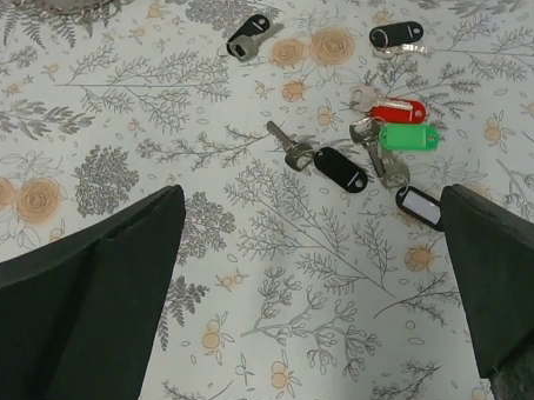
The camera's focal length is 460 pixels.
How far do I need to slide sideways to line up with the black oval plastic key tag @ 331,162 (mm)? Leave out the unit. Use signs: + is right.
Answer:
13
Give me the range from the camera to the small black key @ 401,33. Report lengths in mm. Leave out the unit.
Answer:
410
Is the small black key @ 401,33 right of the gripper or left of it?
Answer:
right
